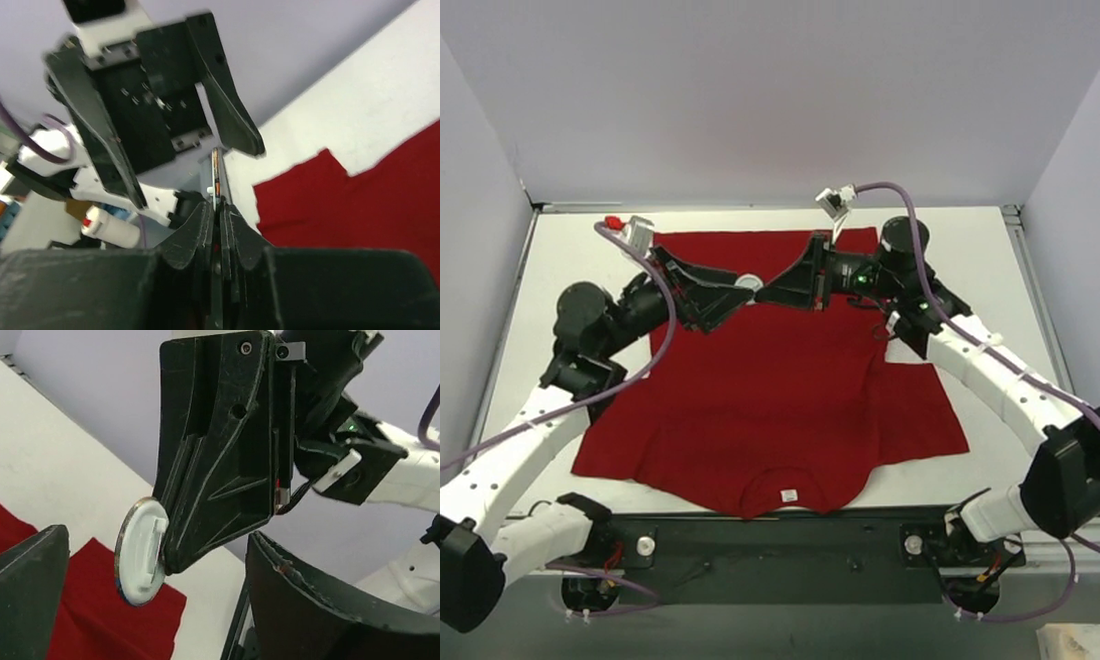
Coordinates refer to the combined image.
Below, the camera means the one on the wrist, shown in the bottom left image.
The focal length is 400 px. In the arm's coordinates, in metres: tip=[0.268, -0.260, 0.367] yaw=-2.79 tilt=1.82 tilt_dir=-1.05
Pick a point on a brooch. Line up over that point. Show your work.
Brooch: at (140, 568)
Going straight down, the gripper lands at: (142, 552)
Error right in the image ≈ 0.002 m
Error up in the image ≈ -0.003 m
Image right, in the arm's axes = (cos(yaw), sin(yaw)) = (cos(-2.79), sin(-2.79)) = (-0.939, -0.344)
Image up, in the arm's axes = (-sin(yaw), cos(yaw)) = (0.344, -0.939)
Move = error right * image right + error up * image up = 0.002 * (-0.939, -0.344) + (-0.003) * (0.344, -0.939) = (-0.003, 0.002) m
New position = tip + move = (0.268, -0.260) + (-0.003, 0.002) = (0.265, -0.258) m
Length of the move = sqrt((-0.003)^2 + 0.002^2) = 0.004 m
Lined up before the move (within 0.02 m)? 0.004 < 0.02, so yes
